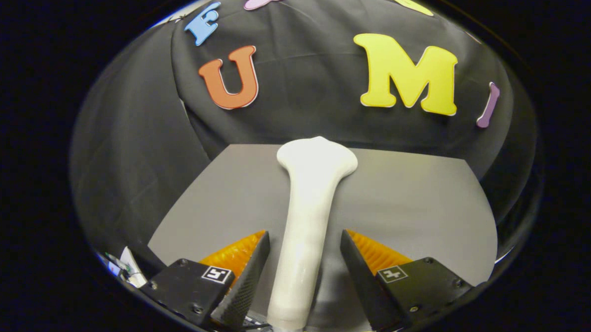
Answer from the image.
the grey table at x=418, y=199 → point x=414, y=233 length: 60 mm
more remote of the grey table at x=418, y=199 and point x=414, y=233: The grey table at x=418, y=199
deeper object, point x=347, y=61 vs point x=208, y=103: Point x=208, y=103
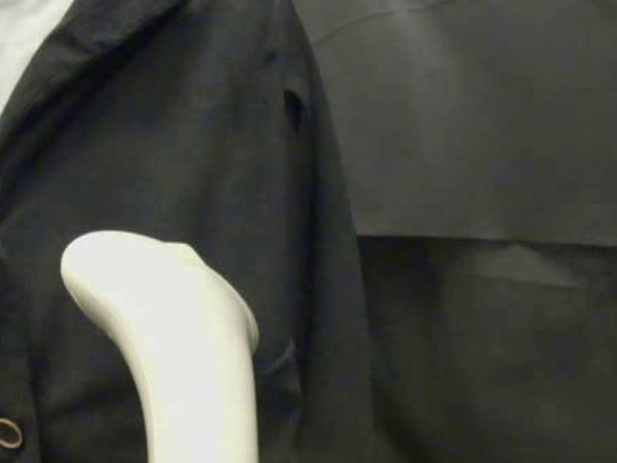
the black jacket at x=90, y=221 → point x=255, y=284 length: 113 mm
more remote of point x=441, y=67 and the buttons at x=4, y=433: Point x=441, y=67
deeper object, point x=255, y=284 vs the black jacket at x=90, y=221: Point x=255, y=284
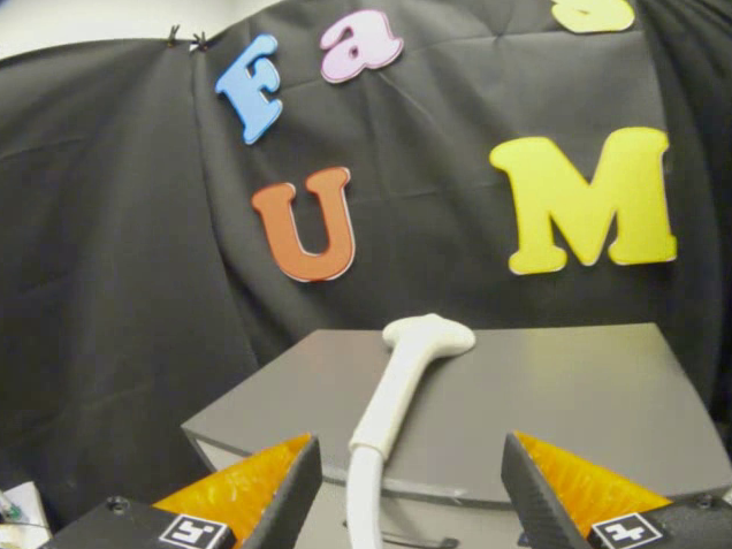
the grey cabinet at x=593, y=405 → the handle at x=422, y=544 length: 218 mm
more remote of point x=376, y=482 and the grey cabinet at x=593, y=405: The grey cabinet at x=593, y=405
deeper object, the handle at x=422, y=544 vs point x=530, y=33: Point x=530, y=33
